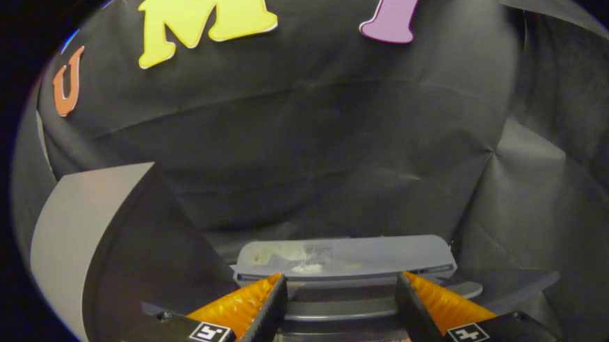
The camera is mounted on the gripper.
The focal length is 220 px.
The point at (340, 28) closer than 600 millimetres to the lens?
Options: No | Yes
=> Yes
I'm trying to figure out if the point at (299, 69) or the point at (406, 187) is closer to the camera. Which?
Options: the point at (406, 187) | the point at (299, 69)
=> the point at (299, 69)
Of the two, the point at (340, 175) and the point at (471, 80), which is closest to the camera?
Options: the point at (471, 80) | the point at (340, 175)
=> the point at (471, 80)
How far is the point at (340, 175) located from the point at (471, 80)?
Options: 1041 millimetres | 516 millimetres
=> 516 millimetres
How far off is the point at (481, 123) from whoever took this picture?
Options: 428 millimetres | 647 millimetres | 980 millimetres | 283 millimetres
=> 428 millimetres
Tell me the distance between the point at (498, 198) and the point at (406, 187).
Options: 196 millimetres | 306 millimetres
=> 306 millimetres
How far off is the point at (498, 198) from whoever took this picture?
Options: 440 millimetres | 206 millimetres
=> 440 millimetres
